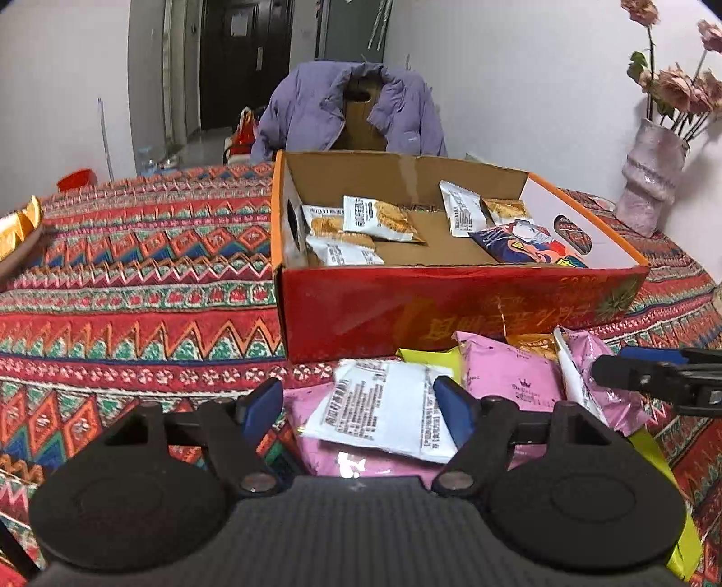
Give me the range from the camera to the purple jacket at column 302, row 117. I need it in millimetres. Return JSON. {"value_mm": 964}
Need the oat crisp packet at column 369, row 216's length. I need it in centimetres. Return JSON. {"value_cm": 7.2}
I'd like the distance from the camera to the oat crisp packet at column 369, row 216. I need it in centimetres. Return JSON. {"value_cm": 32.5}
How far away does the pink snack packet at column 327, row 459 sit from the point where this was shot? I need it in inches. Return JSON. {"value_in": 5.0}
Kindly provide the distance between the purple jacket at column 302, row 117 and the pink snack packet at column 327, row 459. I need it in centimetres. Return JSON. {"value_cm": 107.8}
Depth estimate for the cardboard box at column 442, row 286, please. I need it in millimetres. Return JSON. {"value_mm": 181}
